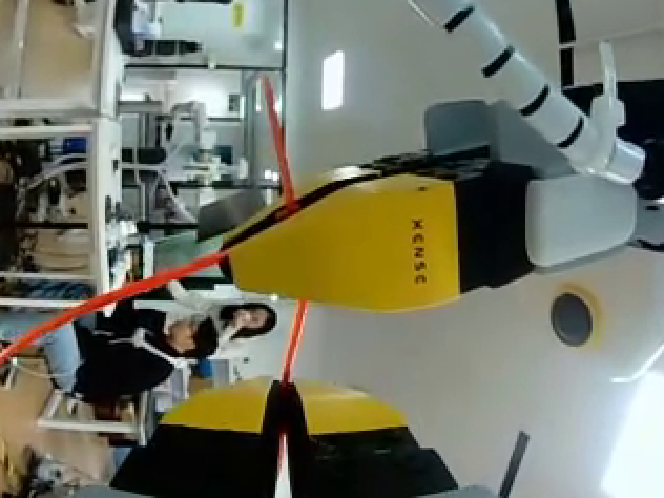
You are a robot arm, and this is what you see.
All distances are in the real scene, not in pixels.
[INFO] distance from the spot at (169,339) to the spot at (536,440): 1.91 meters
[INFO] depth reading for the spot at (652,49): 1.19 meters
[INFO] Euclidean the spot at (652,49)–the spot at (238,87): 5.23 meters
